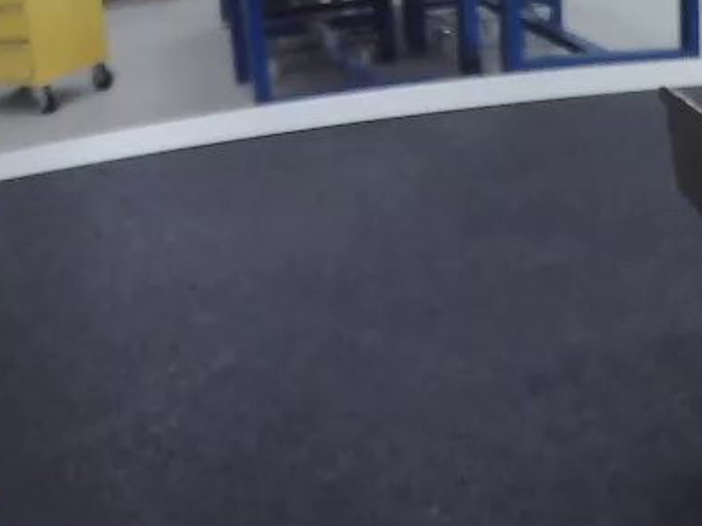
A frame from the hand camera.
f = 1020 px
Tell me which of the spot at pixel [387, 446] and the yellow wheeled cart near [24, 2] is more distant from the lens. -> yellow wheeled cart near [24, 2]
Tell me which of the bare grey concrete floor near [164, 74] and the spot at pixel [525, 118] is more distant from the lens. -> bare grey concrete floor near [164, 74]
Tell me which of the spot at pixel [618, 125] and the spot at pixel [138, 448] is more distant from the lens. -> spot at pixel [618, 125]
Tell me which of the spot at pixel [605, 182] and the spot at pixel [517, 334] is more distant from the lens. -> spot at pixel [605, 182]
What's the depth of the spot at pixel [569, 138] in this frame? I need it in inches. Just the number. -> 35.4
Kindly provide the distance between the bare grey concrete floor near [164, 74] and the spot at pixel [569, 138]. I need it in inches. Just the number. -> 172.8
